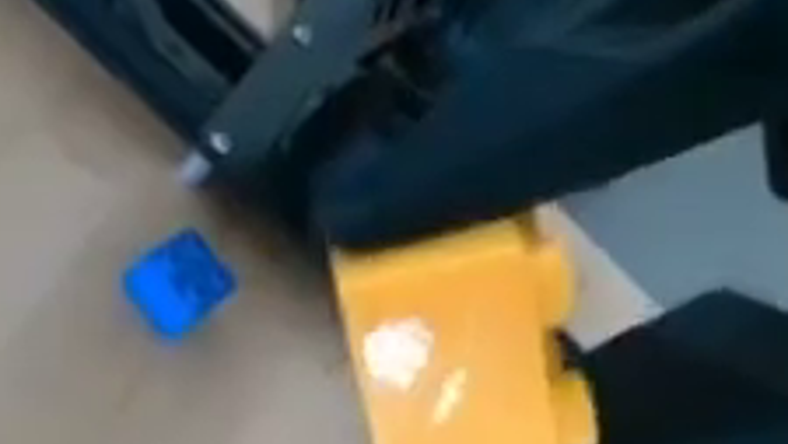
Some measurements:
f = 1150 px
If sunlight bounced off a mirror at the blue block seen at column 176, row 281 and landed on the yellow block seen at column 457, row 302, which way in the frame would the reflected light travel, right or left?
right
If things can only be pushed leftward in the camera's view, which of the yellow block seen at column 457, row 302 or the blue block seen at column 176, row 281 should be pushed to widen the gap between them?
the blue block
